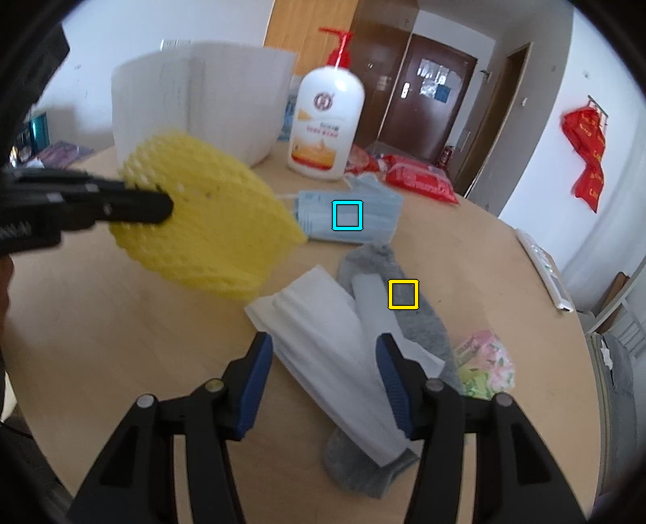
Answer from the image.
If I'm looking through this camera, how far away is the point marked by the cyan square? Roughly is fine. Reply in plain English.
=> The depth is 8in.
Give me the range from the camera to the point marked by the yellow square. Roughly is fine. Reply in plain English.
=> Somewhere near 7in.
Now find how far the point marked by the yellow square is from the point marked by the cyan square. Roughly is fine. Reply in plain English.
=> 3in or so.
